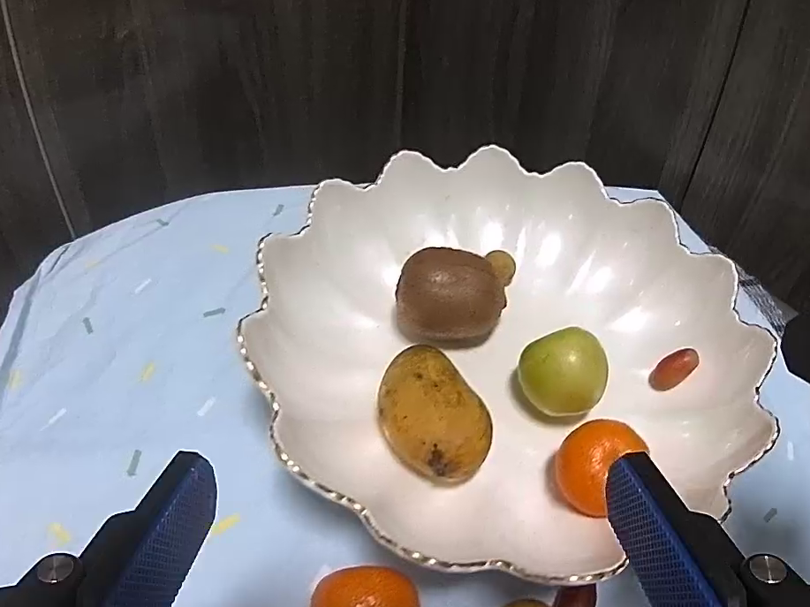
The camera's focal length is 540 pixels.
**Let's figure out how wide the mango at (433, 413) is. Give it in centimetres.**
6.7cm.

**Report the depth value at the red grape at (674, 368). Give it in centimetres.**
28.8cm.

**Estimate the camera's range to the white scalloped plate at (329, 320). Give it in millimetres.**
311mm.

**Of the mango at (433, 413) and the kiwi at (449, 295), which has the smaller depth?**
The mango.

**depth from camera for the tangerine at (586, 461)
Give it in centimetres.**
23.1cm.

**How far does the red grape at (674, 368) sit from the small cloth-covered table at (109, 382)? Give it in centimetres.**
33.4cm.

